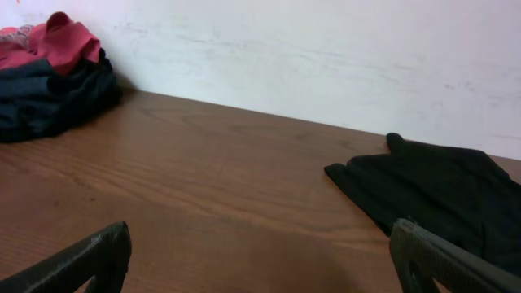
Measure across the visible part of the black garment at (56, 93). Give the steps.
Physical size ≈ 10.6 cm
Opposite edges: (53, 70), (62, 131)
Apparent size = √((62 - 53)² + (131 - 70)²) = 62 px
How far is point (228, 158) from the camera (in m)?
0.45
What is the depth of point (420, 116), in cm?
57.5
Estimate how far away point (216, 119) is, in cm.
57.4
